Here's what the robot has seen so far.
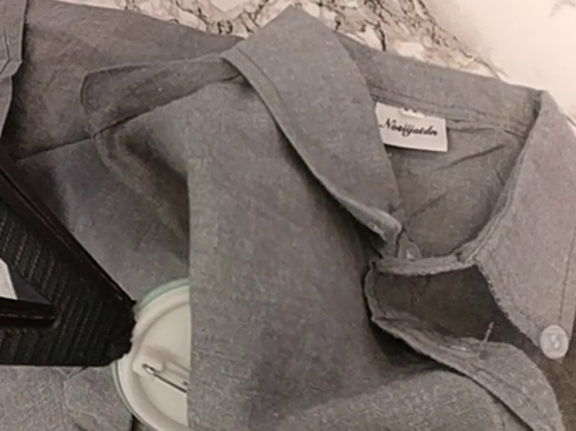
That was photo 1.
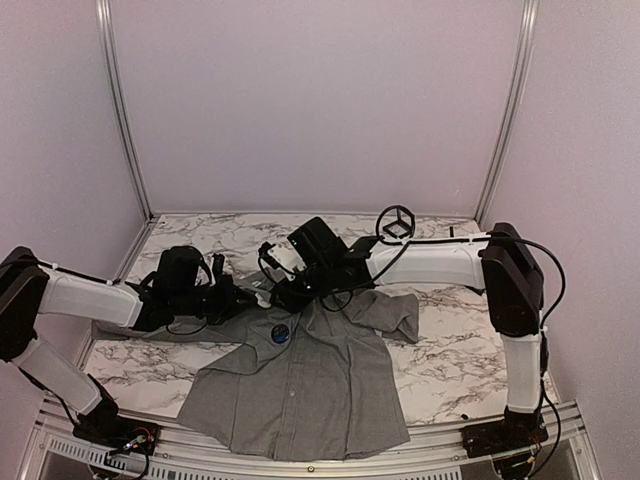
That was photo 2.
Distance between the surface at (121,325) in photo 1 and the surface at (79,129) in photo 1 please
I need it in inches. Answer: About 6.1 inches apart.
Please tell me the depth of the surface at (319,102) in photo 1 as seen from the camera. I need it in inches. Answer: The camera is 6.7 inches from the surface at (319,102) in photo 1.
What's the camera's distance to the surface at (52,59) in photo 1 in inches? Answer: Estimated at 9.2 inches.
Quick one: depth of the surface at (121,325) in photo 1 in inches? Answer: That's 3.7 inches.
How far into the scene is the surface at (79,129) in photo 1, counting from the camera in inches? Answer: Looks like 8.5 inches.
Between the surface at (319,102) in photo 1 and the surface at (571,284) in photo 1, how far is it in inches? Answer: 4.6 inches
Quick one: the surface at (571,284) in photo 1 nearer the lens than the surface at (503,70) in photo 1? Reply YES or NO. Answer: YES.
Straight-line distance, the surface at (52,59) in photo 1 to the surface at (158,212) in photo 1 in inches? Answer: Close to 5.0 inches.
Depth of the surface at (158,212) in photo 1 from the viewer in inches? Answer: Maybe 7.2 inches.
